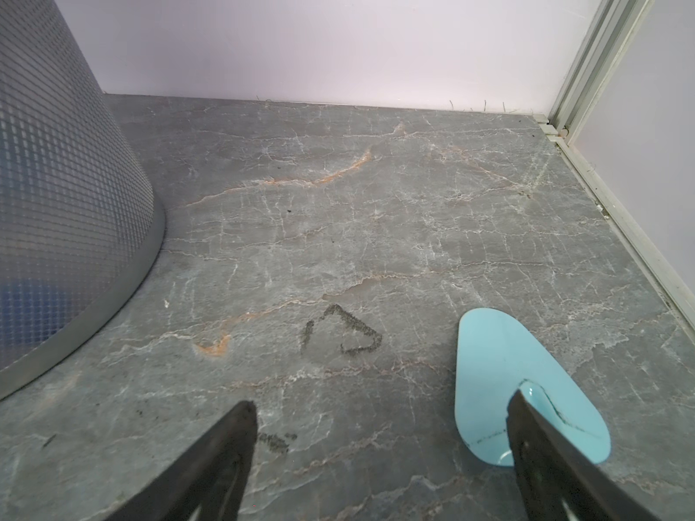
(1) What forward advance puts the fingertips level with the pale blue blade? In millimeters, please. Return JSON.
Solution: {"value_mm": 55}
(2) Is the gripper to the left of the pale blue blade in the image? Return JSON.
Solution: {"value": true}
